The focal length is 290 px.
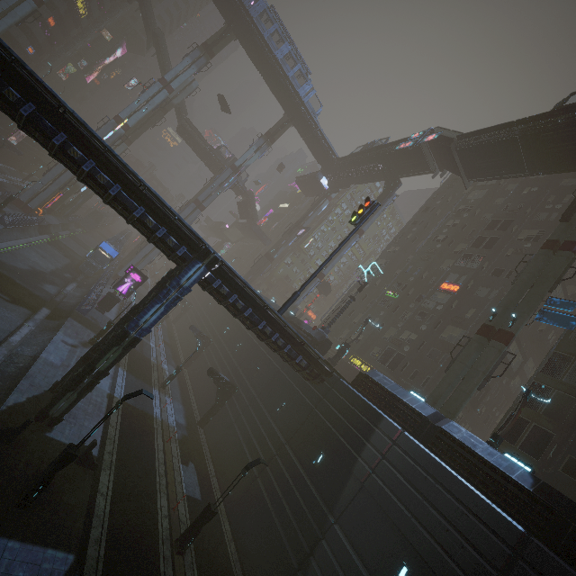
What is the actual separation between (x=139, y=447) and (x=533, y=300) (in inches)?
1131

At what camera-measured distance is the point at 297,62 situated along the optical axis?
151 ft

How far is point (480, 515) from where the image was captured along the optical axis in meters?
11.9

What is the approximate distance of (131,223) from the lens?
14.7 meters

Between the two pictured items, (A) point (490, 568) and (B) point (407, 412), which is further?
(B) point (407, 412)

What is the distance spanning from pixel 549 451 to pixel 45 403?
1216 inches

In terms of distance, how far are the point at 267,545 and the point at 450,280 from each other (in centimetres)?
3075

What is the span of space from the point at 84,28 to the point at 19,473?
298 ft

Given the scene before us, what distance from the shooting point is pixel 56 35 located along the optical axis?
179ft

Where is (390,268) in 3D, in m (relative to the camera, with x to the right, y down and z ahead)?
(15.16, -2.87, 42.75)

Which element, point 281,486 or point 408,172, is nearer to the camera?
point 281,486

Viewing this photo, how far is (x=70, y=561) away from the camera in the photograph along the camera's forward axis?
1049 cm

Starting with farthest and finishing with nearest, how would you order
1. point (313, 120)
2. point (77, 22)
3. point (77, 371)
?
point (77, 22) → point (313, 120) → point (77, 371)

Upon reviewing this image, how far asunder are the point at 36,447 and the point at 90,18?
81572 mm

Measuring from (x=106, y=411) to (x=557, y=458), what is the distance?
2997cm

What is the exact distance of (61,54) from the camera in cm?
6166

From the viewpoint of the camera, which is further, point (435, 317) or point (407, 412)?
point (435, 317)

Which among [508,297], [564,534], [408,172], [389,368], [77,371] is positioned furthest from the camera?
[408,172]

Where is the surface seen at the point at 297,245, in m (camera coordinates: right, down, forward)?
(2.37, -10.73, 72.31)

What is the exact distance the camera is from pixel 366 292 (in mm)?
41812

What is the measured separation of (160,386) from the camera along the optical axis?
27.6m

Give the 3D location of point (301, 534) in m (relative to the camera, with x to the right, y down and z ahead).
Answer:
(0.71, 13.45, 15.74)

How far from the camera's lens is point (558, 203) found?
33125 mm
